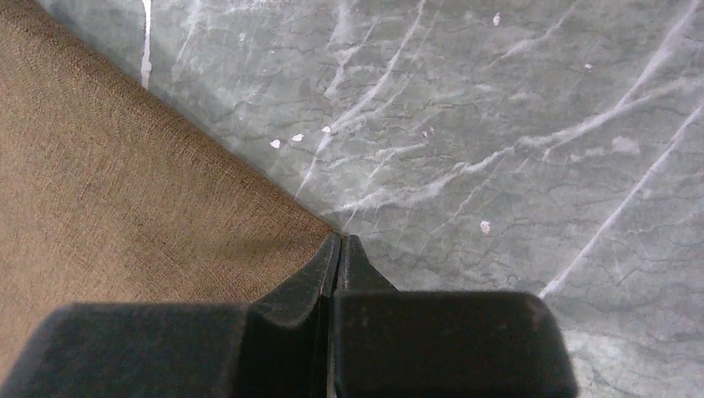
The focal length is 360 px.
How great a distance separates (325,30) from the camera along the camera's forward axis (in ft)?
0.46

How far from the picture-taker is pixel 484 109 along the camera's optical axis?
13.2 cm

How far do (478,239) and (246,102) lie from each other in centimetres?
11.2

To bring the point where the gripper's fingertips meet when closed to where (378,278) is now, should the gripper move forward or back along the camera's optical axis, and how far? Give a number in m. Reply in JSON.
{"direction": "back", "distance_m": 0.055}

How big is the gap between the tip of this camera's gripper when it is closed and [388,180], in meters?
0.03

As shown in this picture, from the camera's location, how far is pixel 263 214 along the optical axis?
16.0 cm

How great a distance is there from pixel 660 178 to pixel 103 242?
0.805 feet

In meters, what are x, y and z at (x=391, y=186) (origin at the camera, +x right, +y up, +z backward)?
(0.013, 0.004, -0.147)

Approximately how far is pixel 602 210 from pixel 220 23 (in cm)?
16.7

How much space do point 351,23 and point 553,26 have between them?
0.07 m

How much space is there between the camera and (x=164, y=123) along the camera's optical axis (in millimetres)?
163

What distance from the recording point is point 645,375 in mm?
136

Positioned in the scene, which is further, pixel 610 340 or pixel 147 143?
pixel 147 143

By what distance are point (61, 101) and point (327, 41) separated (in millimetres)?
135

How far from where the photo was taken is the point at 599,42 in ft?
0.39

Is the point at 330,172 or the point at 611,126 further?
the point at 330,172

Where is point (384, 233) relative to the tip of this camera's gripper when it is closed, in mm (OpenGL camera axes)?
(17, 4, -2)

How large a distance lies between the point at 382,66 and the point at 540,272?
100 millimetres

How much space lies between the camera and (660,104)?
11.8 cm

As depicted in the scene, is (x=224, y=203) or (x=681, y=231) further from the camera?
(x=224, y=203)

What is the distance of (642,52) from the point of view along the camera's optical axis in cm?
11.7

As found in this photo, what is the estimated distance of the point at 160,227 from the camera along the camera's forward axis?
0.17 meters

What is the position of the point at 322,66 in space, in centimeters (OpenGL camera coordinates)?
(-1.4, 5.2, -14.4)

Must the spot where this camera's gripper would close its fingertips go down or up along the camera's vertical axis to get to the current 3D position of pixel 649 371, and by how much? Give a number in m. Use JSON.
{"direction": "down", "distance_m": 0.048}

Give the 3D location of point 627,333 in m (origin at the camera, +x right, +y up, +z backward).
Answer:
(0.102, -0.052, -0.135)
